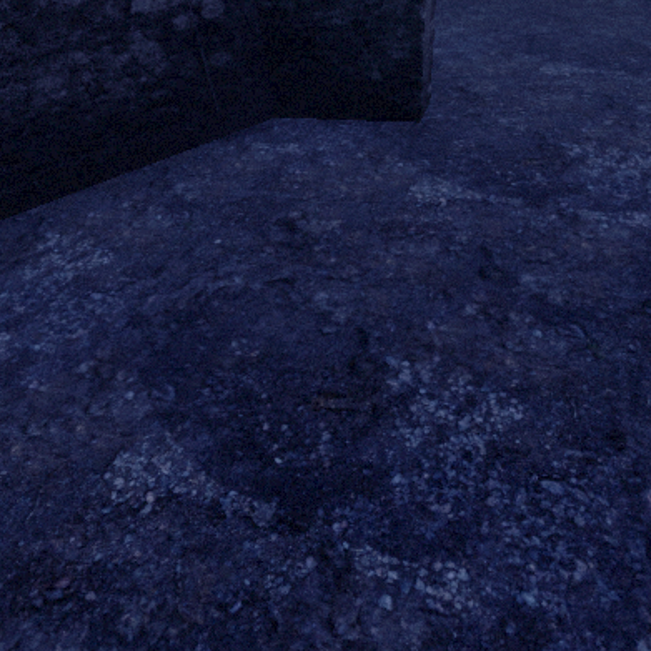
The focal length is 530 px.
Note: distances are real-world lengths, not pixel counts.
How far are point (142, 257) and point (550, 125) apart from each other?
413 centimetres

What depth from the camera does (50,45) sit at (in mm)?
4866

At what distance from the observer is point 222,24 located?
5.66 meters

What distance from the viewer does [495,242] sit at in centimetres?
406

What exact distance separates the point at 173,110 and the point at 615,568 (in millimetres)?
5469

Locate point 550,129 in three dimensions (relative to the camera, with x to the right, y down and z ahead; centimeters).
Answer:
(225, -190, 551)

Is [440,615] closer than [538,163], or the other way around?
[440,615]

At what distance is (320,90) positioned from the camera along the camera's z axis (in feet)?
20.0

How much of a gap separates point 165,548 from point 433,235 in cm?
296

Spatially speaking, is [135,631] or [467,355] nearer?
[135,631]

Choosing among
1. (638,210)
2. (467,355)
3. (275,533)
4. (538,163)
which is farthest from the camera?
(538,163)

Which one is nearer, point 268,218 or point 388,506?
point 388,506

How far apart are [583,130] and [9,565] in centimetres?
581

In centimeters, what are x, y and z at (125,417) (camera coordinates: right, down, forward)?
(-113, 54, 307)

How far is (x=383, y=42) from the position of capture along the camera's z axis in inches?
221

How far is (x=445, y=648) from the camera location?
1899 millimetres

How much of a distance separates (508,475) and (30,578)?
7.45 ft

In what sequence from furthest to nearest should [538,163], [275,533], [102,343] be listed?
[538,163]
[102,343]
[275,533]

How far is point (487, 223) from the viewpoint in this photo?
4269mm

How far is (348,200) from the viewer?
4.78m

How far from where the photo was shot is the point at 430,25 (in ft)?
18.7

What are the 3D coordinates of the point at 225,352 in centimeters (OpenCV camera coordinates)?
(-62, 19, 341)

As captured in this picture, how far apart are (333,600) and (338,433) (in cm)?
90
